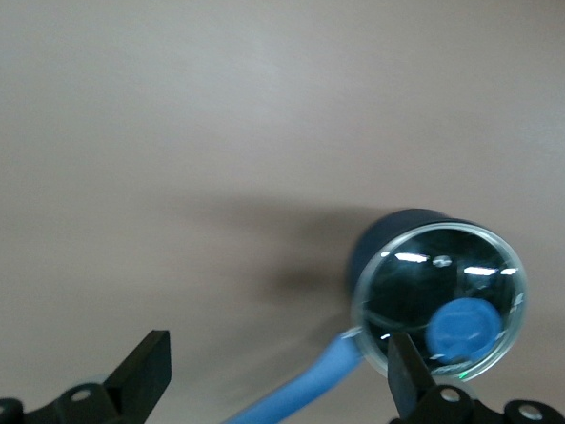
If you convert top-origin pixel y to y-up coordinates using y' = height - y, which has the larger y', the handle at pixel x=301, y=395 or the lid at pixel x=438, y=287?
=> the lid
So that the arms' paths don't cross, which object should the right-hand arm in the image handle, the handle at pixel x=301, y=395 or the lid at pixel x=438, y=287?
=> the lid
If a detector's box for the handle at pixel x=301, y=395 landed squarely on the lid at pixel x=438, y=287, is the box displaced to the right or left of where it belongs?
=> right
